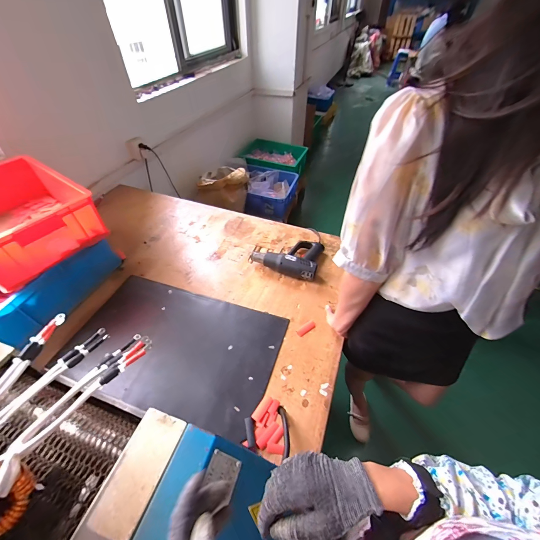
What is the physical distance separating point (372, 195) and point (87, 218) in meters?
0.759

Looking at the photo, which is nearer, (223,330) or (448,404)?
(223,330)

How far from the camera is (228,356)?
2.375ft

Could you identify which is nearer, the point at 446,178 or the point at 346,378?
the point at 446,178

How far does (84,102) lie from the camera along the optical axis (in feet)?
3.778

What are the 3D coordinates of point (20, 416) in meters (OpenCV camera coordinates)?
(-0.423, 0.248, 0.440)

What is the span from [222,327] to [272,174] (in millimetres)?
1827

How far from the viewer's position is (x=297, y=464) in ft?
1.028

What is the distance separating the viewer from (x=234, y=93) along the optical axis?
2393mm

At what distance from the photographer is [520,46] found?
26.5 centimetres

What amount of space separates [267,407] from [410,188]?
1.816ft

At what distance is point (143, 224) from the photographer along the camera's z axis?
1121 mm

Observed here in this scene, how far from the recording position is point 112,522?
32.8 centimetres

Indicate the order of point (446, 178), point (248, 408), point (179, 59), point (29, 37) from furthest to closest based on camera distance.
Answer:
point (179, 59) > point (29, 37) > point (248, 408) > point (446, 178)

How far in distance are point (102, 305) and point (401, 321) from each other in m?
0.858

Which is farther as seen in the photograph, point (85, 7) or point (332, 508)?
point (85, 7)

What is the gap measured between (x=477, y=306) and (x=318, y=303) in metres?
0.485

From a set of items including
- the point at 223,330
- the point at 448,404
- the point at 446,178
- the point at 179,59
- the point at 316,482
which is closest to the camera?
the point at 316,482

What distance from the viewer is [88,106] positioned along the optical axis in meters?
1.171

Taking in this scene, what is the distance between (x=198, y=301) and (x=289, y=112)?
235.0 centimetres

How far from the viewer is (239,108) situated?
2495 millimetres

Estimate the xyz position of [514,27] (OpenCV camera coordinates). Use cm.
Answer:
(24.4, -24.2, 25.9)

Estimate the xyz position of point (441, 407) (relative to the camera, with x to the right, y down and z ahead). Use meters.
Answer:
(0.957, 0.769, 1.453)
